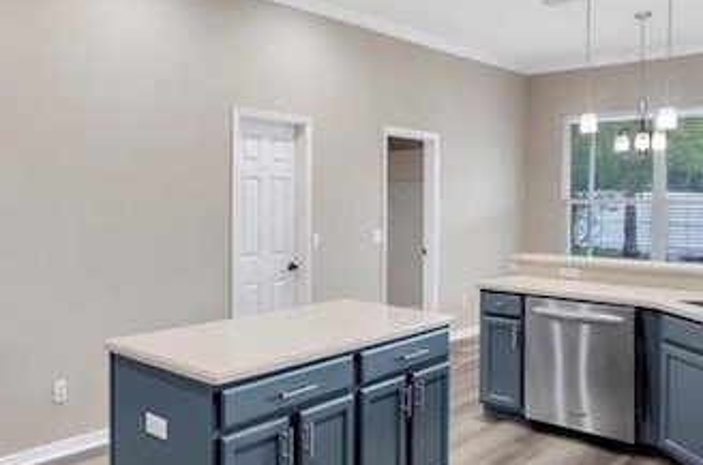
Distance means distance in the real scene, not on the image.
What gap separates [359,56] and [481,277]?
3.05 m

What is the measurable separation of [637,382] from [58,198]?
3525 mm

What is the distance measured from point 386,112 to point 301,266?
1747mm

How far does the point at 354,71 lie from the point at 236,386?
13.1 ft

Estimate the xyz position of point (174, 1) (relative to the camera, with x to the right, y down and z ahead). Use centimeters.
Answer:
(-115, -151, 417)

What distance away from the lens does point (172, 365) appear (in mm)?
2281

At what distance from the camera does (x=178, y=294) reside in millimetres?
4302

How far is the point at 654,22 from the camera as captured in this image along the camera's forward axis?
639 cm

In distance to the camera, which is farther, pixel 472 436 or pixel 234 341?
pixel 472 436

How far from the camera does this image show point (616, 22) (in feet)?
20.9

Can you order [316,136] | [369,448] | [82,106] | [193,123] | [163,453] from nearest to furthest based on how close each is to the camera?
[163,453] < [369,448] < [82,106] < [193,123] < [316,136]

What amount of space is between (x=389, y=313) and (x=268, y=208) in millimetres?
1885

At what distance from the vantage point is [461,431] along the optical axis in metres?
4.59

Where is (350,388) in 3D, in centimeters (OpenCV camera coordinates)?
(-2, 64, 283)

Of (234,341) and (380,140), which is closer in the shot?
(234,341)

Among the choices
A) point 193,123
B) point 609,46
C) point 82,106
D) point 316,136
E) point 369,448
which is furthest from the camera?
point 609,46

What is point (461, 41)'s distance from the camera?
6941mm

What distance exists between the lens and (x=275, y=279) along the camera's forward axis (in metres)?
5.11

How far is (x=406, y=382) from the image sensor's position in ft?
10.3

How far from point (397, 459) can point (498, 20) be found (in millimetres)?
4311

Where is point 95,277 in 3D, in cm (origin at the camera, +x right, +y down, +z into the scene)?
(-152, 27, 378)

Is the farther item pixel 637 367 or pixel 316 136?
pixel 316 136

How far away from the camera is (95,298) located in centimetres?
379
